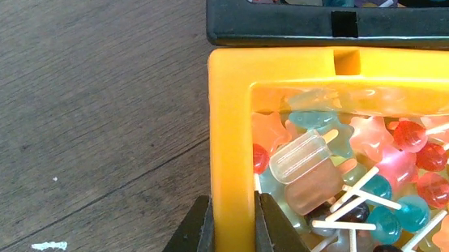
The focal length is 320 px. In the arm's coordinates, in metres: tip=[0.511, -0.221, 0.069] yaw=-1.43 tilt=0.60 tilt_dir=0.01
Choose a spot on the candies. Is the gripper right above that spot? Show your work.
Candies: at (361, 168)
Going straight down, the gripper lands at: (235, 213)
Offset right in the image ≈ 0.057 m
Offset up in the image ≈ 0.011 m
Image right, in the arm's axes = (cos(yaw), sin(yaw)) = (cos(-1.43), sin(-1.43)) = (0.140, -0.990)
Image up, in the arm's axes = (-sin(yaw), cos(yaw)) = (0.990, 0.140)
Move = offset right × image right + offset up × image up = 0.057 × (0.140, -0.990) + 0.011 × (0.990, 0.140) = (0.019, -0.055) m
Goal = tip + move = (0.511, -0.221) + (0.019, -0.055) = (0.530, -0.276) m
Distance to move = √(0.019² + (-0.055)²) = 0.058 m
Lined up (within 0.02 m)? 0.058 ≥ 0.02, so no
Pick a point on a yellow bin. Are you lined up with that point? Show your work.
Yellow bin: at (230, 110)
Going straight down, the gripper lands at: (235, 213)
Offset right in the image ≈ -0.003 m
Offset up in the image ≈ 0.029 m
Image right, in the arm's axes = (cos(yaw), sin(yaw)) = (cos(-1.43), sin(-1.43)) = (0.140, -0.990)
Image up, in the arm's axes = (-sin(yaw), cos(yaw)) = (0.990, 0.140)
Move = offset right × image right + offset up × image up = -0.003 × (0.140, -0.990) + 0.029 × (0.990, 0.140) = (0.028, 0.007) m
Goal = tip + move = (0.511, -0.221) + (0.028, 0.007) = (0.539, -0.214) m
Distance to move = √(0.028² + 0.007²) = 0.029 m
Lined up (within 0.02 m)? 0.029 ≥ 0.02, so no
